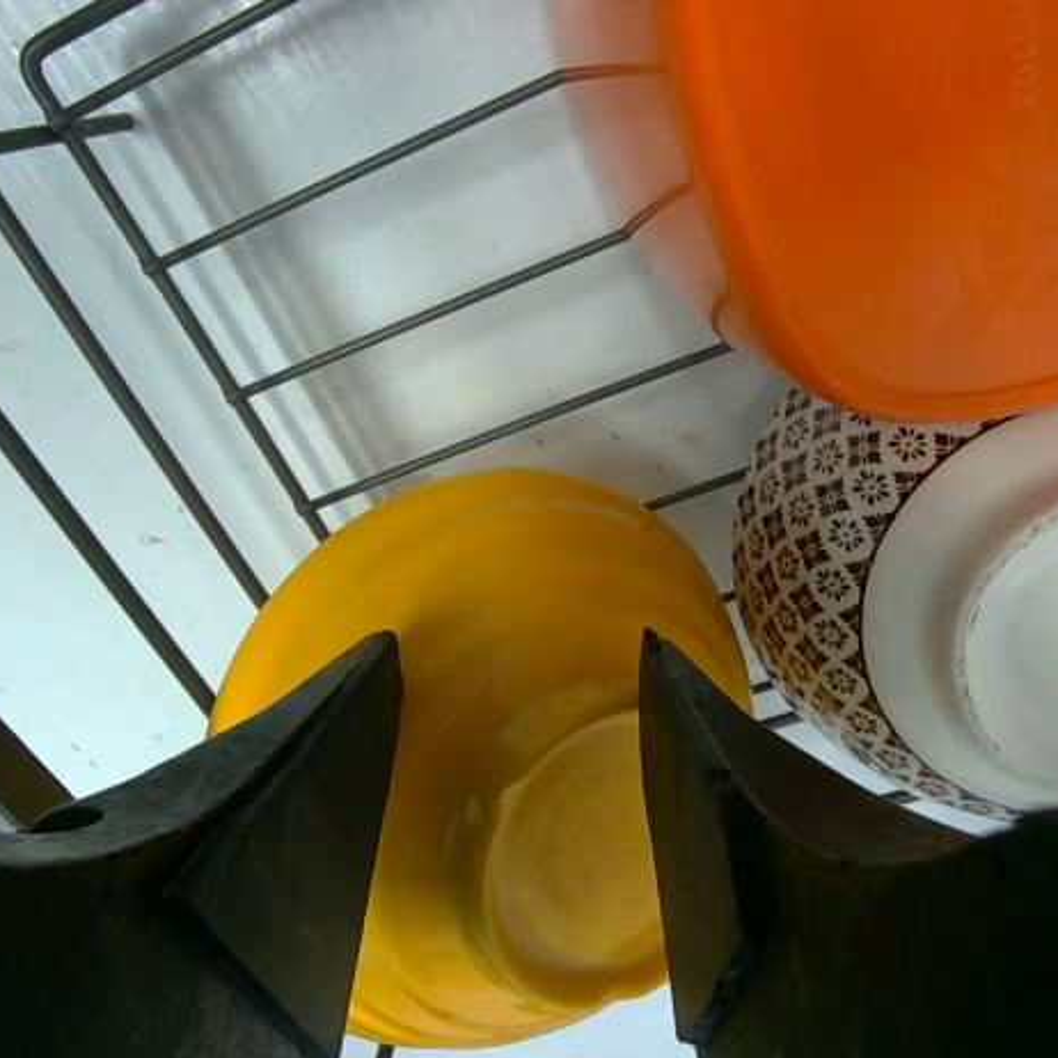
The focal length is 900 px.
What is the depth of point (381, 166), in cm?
18.7
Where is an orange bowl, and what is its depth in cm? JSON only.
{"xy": [942, 186], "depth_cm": 9.6}
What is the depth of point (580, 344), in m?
0.21
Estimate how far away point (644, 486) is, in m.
0.23
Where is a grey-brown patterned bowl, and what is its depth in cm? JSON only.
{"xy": [814, 516], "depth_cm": 16.8}
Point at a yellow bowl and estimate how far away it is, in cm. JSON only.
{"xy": [484, 688], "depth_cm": 14.7}
